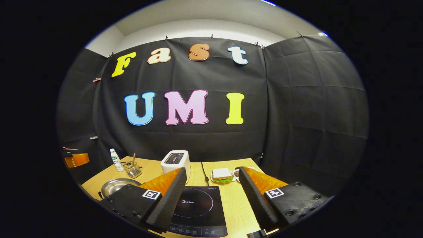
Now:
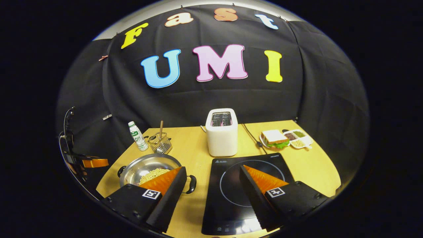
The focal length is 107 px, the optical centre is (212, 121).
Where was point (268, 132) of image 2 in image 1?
[217, 170]
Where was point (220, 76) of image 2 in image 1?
[184, 121]
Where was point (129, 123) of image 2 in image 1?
[110, 150]
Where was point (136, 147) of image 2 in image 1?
[115, 168]
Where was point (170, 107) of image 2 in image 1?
[144, 142]
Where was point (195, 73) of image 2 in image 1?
[164, 117]
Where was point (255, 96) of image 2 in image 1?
[215, 138]
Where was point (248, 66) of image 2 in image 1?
[209, 111]
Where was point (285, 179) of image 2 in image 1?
[213, 207]
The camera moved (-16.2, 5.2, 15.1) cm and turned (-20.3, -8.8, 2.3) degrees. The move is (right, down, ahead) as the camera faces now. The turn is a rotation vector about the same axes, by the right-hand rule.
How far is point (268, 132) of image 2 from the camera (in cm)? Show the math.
In image 1: (217, 170)
Lens distortion: too large to triangulate
Estimated depth ≈ 51.5 cm
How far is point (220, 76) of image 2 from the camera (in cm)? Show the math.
In image 1: (184, 121)
Lens distortion: too large to triangulate
Estimated depth ≈ 68.7 cm
